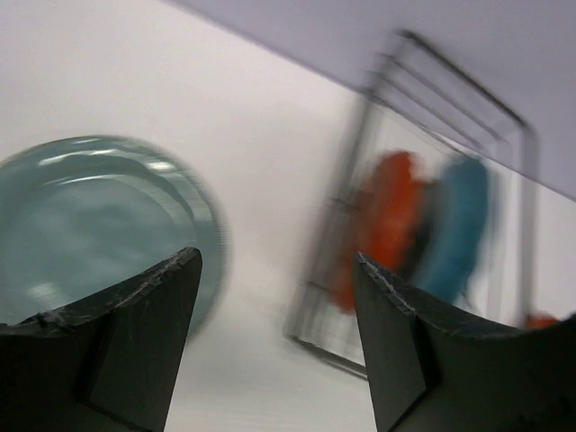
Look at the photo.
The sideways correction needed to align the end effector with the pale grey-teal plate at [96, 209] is 17.6 centimeters to the left.
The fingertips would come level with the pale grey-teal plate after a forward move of 13.5 centimeters.
